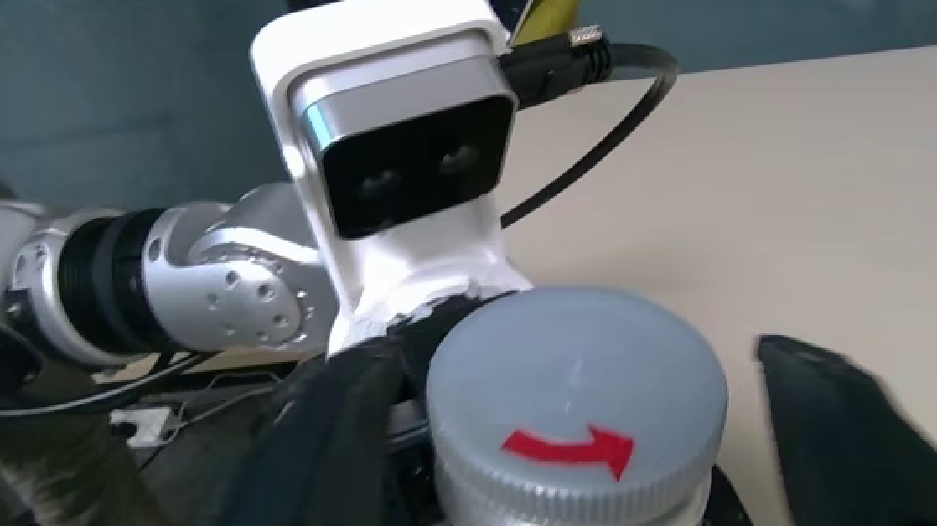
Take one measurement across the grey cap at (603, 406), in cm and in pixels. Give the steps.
Actual size ≈ 5.1 cm
Edge pixels: (428, 406), (726, 406)
Size in the image = 726 − 428 = 298 px
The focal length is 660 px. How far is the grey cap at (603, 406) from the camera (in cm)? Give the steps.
Depth = focal length × actual size / size in the image = 660 × 5.1 / 298 = 11.3 cm
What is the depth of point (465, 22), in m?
0.144
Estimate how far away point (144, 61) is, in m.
1.200
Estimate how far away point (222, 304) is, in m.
0.229
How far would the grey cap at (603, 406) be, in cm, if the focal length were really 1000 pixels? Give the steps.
Depth = focal length × actual size / size in the image = 1000 × 5.1 / 298 = 17.1 cm
